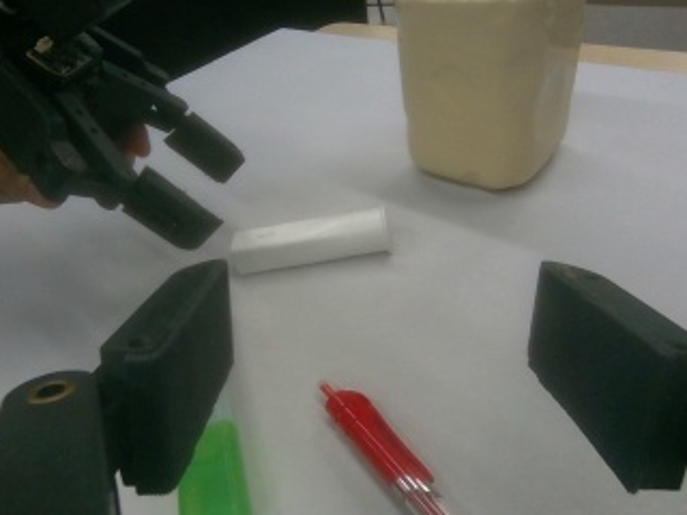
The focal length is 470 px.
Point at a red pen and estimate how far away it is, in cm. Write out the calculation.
Location: (404, 473)
Opposite edges: (370, 461), (396, 438)
Span in pixels = √((396 - 370)² + (461 - 438)²) = 35 px
Actual span ≈ 1.3 cm
Distance from the camera = focal length × actual span / span in pixels = 470 × 1.3 / 35 = 17.5 cm
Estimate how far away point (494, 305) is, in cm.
22.3
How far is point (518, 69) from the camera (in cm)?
22.9
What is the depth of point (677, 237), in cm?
23.4
